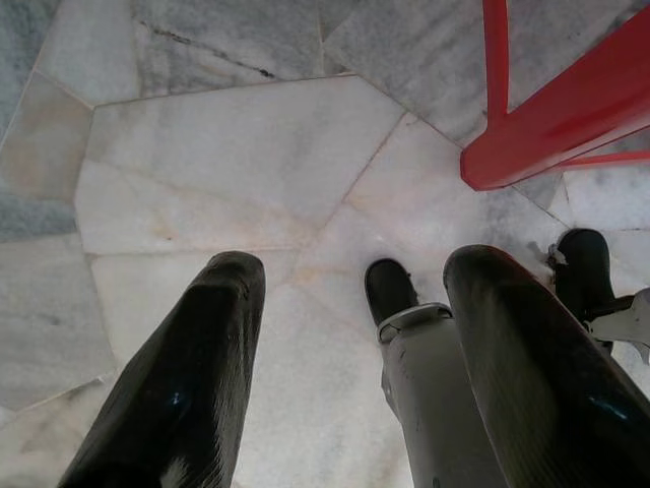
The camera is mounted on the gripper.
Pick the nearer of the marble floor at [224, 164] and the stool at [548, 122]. stool
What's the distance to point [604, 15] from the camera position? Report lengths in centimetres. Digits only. 60.0
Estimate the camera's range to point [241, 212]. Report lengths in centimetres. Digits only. 64.8
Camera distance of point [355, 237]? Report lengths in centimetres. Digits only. 64.1
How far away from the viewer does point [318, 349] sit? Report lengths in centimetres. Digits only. 65.0
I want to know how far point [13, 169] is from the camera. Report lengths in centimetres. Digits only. 66.6
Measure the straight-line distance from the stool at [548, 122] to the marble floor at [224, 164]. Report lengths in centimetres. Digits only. 45.0
